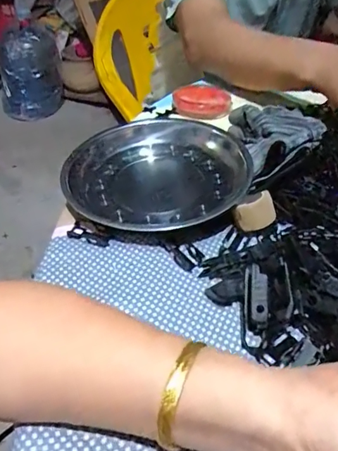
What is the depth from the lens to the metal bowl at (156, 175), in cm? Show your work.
Opposite edges: (60, 172), (253, 172)
Real span parallel to the image plane: about 19.1 cm
Span in the image = 253 - 60 = 193 px
Focal length: about 450 px
Depth = focal length * real span / span in the image = 450 * 19.1 / 193 = 44.5 cm
